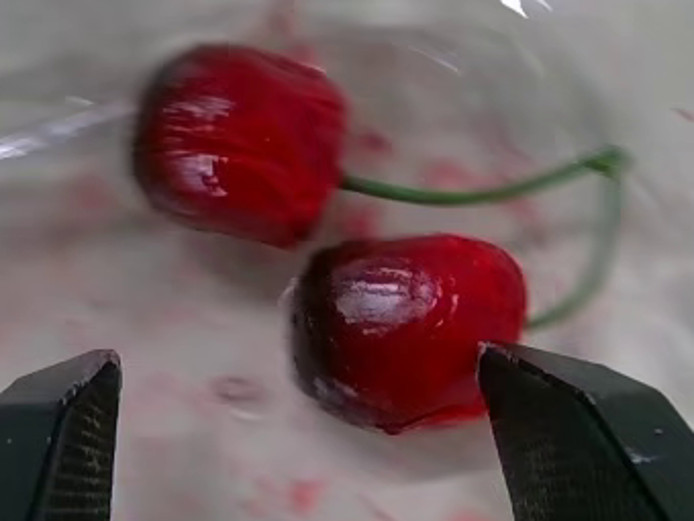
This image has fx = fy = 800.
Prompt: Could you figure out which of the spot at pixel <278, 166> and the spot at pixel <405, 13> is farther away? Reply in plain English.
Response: That would be the spot at pixel <405, 13>.

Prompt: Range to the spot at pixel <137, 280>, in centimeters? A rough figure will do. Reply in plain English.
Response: About 12 cm.

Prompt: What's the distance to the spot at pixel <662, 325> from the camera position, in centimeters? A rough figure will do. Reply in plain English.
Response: About 14 cm from the camera.

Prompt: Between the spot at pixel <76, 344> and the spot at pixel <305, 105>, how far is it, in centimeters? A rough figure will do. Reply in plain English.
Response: Roughly 5 cm in a straight line.

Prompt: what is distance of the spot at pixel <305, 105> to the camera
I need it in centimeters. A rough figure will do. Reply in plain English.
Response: I'd estimate 11 cm.

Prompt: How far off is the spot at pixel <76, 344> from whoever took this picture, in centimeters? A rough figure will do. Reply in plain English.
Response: Maybe 12 cm.

